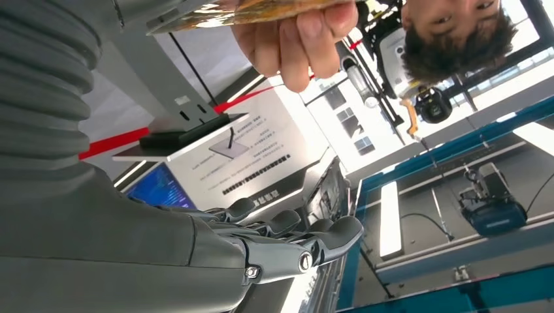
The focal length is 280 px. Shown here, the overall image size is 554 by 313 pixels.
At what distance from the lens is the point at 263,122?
14.422 ft

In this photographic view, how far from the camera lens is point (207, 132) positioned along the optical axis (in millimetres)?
1058

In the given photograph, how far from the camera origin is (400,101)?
1.622 m

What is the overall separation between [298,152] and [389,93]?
2.704 metres

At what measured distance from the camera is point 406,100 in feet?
5.392

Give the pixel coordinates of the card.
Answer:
[261, 10]

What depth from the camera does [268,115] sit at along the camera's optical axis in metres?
4.389

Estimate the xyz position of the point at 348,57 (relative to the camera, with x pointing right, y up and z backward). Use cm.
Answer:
(42.7, 60.5, -165.2)

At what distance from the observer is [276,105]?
14.356 ft

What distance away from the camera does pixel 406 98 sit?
1.622 meters

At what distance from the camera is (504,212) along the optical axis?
1578mm

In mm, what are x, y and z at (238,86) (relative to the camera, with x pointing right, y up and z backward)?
(-599, 1188, -4518)
